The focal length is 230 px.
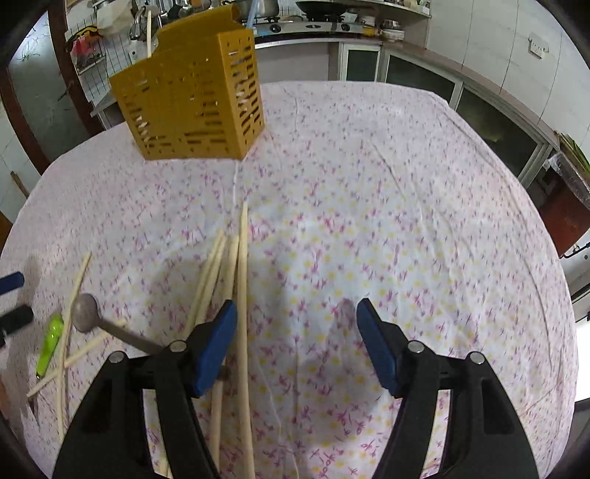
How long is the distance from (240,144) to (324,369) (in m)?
0.20

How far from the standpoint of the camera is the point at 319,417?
9.8 centimetres

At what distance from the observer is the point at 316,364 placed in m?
0.12

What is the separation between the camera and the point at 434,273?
14.0 cm

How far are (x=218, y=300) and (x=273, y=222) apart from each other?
70mm

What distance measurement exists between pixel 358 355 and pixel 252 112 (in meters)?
0.24

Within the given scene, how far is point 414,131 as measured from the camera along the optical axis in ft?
0.79

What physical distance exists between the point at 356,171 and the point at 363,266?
3.80 inches

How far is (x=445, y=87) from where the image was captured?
0.76 metres

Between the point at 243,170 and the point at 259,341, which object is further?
the point at 243,170

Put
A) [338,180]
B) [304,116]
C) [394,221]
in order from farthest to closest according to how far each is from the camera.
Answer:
[304,116], [338,180], [394,221]

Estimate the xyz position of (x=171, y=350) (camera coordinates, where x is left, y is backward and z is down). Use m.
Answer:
(0.048, -0.070, 0.042)

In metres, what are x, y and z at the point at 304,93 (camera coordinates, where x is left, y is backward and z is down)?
(-0.014, -0.305, -0.237)

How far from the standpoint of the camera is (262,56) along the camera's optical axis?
77.9cm

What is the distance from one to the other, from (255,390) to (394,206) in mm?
167

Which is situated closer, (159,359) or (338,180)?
(159,359)

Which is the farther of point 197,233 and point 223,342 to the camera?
point 197,233

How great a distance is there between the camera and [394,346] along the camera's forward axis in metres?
0.08

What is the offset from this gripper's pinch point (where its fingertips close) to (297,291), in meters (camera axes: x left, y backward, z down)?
(0.000, -0.011, -0.006)

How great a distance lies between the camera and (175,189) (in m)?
0.20

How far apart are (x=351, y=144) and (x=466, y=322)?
199 millimetres

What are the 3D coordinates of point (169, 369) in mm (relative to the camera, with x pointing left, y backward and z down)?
(44, -61, 44)

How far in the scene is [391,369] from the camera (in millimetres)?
68

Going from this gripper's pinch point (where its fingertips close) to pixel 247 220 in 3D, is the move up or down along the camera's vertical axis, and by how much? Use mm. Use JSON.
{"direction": "up", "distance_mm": 53}

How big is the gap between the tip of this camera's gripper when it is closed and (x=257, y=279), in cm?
3.3

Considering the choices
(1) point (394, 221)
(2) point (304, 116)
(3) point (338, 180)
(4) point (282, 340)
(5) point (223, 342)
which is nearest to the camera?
(5) point (223, 342)

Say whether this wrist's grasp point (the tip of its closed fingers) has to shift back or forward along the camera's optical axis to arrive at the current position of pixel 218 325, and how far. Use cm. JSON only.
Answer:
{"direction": "back", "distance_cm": 3.7}
